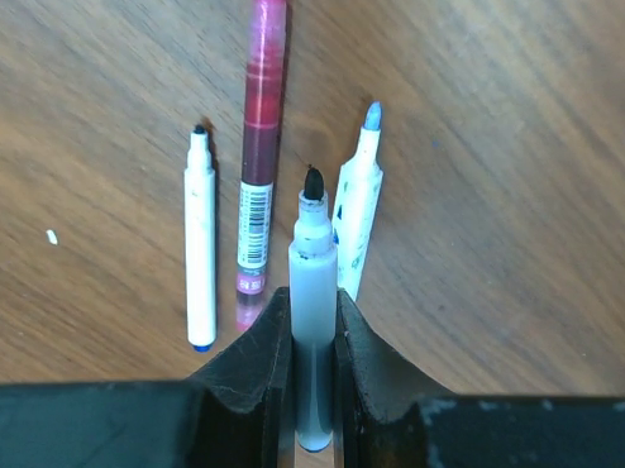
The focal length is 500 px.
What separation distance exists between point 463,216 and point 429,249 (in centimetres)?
1.6

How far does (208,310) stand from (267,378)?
99 mm

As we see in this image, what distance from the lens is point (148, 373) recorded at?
20.3 centimetres

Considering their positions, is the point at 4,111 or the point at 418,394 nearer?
the point at 418,394

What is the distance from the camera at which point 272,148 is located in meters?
0.14

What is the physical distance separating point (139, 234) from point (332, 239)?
97 mm

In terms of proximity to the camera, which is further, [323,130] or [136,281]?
[136,281]

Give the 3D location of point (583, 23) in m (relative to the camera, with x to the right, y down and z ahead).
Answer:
(0.072, -0.056, 0.130)

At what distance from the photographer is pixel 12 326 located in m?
0.20

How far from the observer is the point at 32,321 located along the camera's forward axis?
19.3 cm

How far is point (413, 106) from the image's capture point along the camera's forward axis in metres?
0.14

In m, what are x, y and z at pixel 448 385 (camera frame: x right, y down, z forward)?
(0.054, 0.060, 0.197)

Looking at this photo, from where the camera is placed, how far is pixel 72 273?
0.591 feet

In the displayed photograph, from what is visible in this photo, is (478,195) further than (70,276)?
No

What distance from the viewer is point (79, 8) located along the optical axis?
0.14m

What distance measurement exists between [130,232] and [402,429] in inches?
5.72

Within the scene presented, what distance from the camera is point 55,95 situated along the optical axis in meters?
0.15

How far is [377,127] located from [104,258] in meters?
0.11

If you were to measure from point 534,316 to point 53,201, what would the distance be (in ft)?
0.56

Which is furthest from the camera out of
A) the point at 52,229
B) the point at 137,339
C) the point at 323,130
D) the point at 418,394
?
the point at 137,339

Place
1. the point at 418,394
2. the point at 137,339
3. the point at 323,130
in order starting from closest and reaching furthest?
1. the point at 418,394
2. the point at 323,130
3. the point at 137,339

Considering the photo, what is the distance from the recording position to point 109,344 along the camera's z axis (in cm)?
19.6

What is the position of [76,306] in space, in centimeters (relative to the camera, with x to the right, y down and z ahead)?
(-8.9, 2.7, 18.8)
